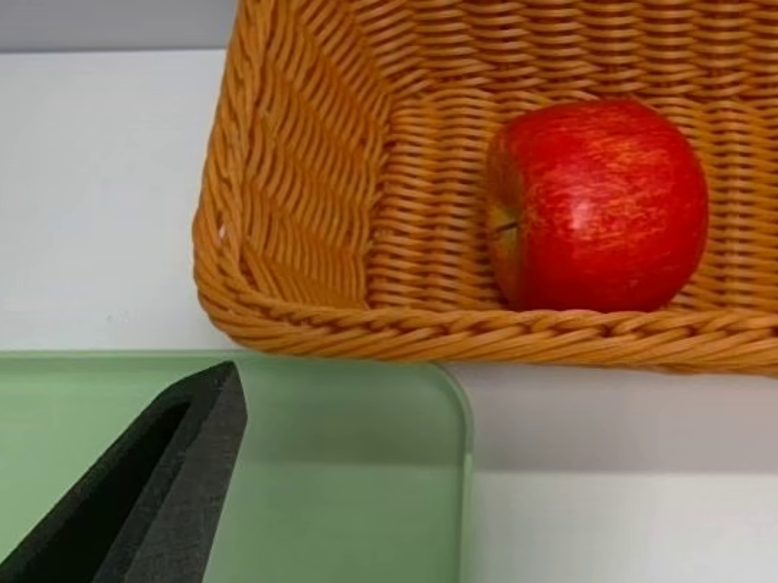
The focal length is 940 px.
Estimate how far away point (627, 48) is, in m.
0.39
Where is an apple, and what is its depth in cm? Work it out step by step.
Location: (597, 202)
Edge pixels: (486, 205), (708, 205)
Size in the image = 708 - 486 = 222 px
Physical size ≈ 7.6 cm
Distance from the camera = focal length * physical size / size in the image = 940 * 7.6 / 222 = 32.2 cm
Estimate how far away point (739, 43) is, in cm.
38.5
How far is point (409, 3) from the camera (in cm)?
38.1
